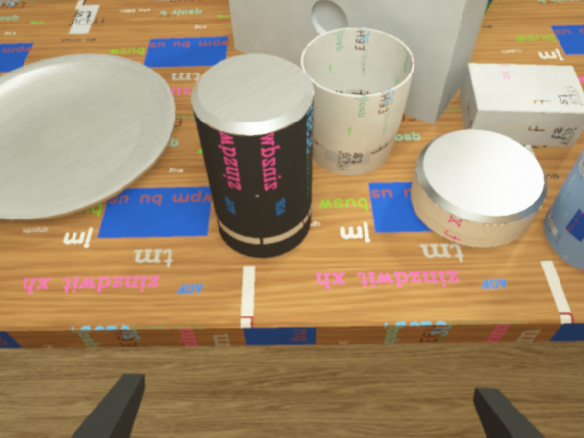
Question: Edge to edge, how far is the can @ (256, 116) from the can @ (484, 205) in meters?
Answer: 0.07

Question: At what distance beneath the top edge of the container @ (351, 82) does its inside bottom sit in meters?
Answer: 0.08

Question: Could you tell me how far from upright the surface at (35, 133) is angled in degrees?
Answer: 90

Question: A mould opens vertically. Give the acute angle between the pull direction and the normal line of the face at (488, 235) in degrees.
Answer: 90

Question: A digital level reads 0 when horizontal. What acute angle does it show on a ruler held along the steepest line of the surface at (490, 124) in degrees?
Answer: 90

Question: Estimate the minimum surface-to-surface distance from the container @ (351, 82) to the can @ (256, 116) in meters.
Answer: 0.03

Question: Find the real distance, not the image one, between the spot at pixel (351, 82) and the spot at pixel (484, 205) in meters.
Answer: 0.15

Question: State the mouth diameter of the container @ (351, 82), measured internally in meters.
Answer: 0.07

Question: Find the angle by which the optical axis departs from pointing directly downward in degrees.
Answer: 37

